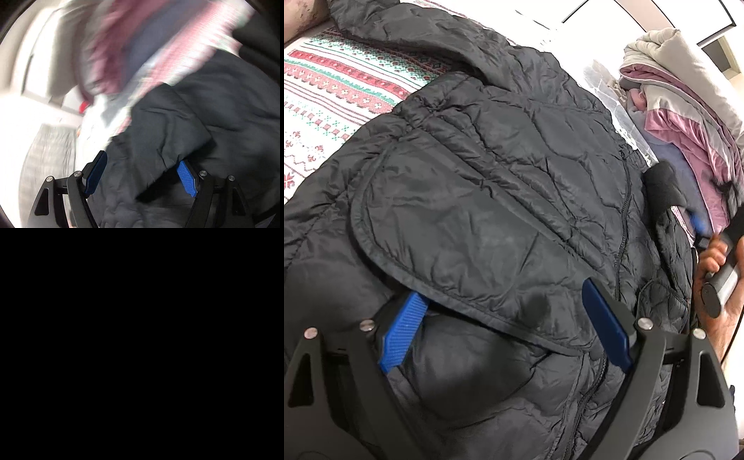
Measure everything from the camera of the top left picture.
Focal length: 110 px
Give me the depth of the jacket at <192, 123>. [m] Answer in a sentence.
The jacket at <192, 123> has a depth from the camera of 0.113 m.

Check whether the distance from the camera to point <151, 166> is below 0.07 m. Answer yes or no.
no

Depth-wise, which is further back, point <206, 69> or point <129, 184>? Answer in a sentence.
Between point <206, 69> and point <129, 184>, the more distant from the lens is point <129, 184>.

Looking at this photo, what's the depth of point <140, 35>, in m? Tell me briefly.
The picture puts point <140, 35> at a depth of 0.255 m.

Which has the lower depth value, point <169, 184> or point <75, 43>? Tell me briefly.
Depth-wise, of point <169, 184> and point <75, 43>, the nearer is point <169, 184>.

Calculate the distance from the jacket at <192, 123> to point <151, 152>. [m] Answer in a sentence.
Measured in 3D, the distance from the jacket at <192, 123> to point <151, 152> is 0.066 m.

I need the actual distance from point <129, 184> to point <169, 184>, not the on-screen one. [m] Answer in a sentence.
A string stretched from point <129, 184> to point <169, 184> would measure 0.101 m.

